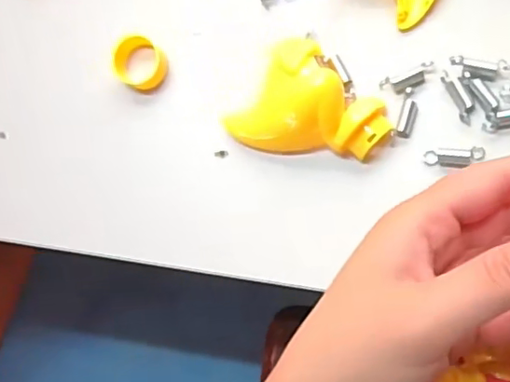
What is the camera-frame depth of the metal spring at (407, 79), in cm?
27.3
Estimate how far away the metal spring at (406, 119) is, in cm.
27.4
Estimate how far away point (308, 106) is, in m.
0.261
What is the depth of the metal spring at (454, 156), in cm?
26.9
